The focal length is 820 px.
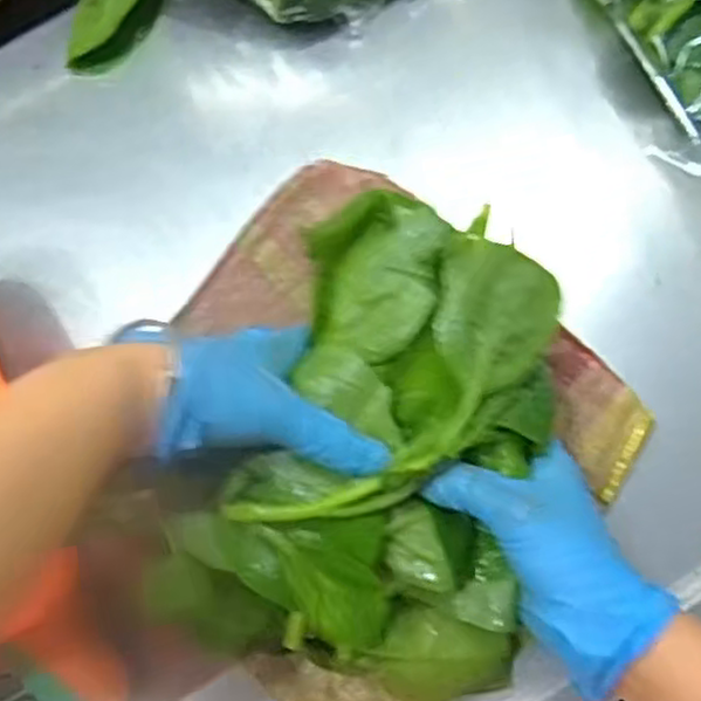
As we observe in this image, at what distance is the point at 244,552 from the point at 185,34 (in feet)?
1.193

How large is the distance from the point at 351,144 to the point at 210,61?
113 millimetres

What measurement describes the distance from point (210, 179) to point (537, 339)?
252mm

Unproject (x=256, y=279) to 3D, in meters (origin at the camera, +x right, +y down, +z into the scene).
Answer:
(-0.056, -0.042, 0.504)

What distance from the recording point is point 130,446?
319 millimetres

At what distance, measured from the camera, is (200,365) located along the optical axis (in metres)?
0.338

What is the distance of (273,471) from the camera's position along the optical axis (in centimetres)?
37.6

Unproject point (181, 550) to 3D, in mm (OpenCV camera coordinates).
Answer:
(-74, 89, 362)

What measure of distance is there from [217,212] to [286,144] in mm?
64

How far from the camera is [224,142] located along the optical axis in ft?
1.787

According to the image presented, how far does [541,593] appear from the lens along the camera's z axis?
35.0cm

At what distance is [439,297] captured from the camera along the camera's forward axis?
0.380 meters

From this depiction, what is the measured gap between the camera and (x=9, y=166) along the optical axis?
0.537 meters

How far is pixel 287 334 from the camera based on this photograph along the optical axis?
0.412 meters

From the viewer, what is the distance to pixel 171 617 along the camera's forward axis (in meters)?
0.359

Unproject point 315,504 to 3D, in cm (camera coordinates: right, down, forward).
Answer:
(-1.5, 7.1, 36.9)

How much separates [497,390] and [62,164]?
32.8 cm
